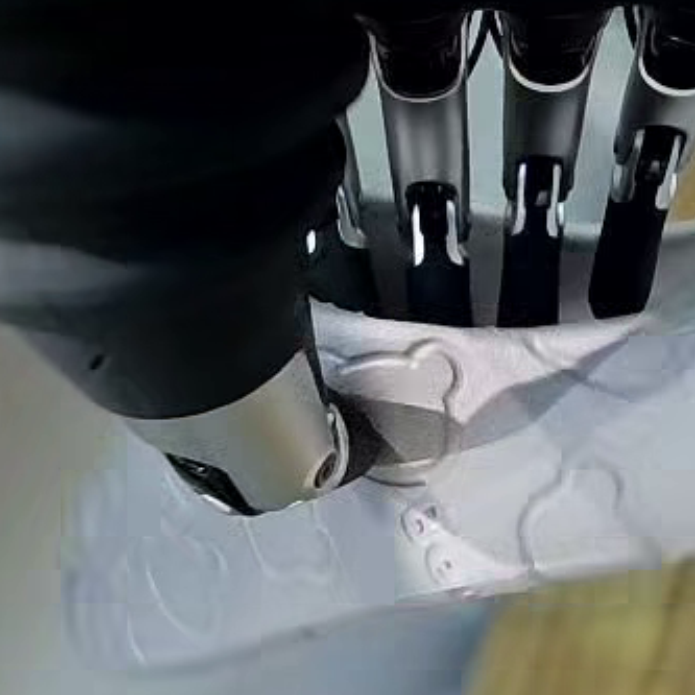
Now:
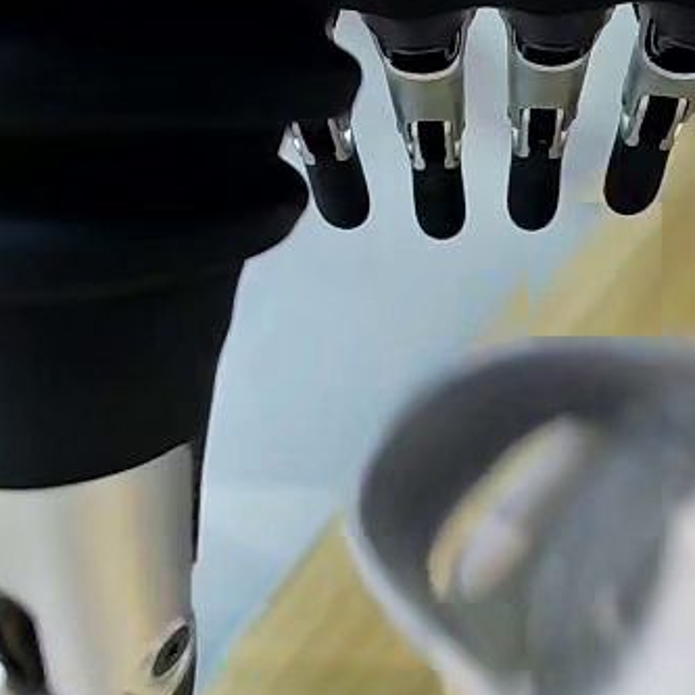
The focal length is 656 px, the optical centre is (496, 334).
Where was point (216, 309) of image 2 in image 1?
on the gripper
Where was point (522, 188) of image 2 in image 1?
moved
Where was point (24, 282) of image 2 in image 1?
on the gripper
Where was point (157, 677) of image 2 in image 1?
on the gripper
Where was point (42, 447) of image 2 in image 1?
on the gripper
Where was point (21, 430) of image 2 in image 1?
on the gripper
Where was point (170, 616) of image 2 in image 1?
on the gripper
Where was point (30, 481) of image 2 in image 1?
on the gripper
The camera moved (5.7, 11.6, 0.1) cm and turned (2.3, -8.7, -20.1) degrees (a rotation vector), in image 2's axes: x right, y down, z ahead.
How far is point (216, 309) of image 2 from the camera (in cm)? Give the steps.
In image 1: it moves with the camera, so can't triangulate
Estimated depth ≈ 6.8 cm
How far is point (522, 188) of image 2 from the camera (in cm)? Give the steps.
In image 1: it moved, so can't triangulate
Estimated depth ≈ 16.8 cm
